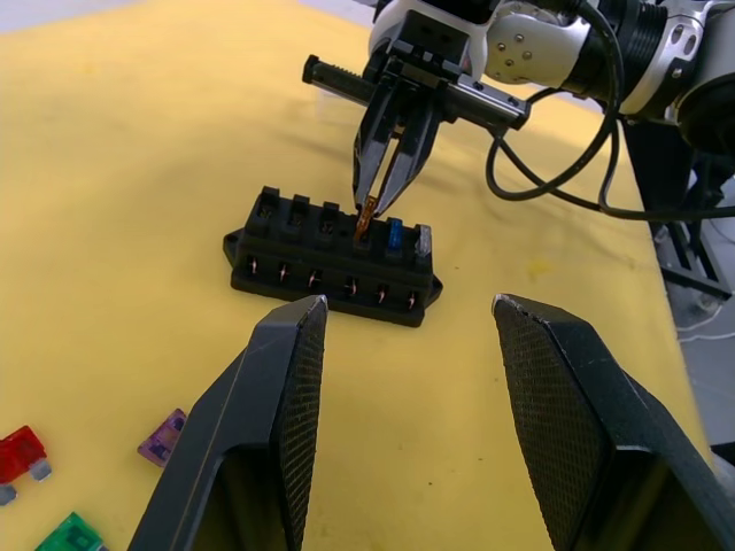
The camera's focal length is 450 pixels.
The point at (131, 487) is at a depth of 14.4 cm.
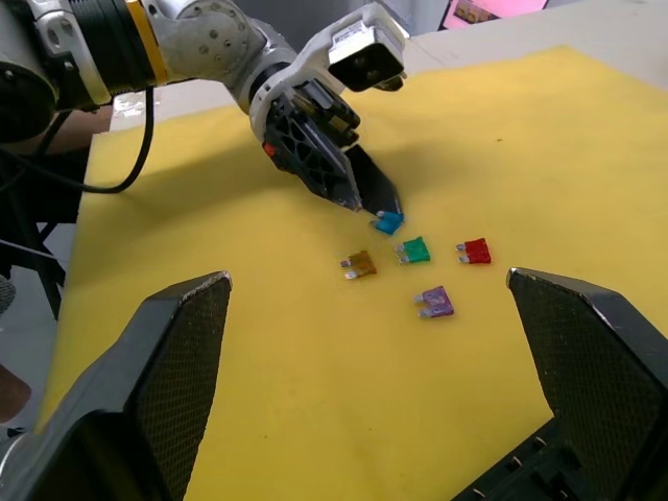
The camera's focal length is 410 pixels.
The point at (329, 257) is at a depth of 26.6 cm.
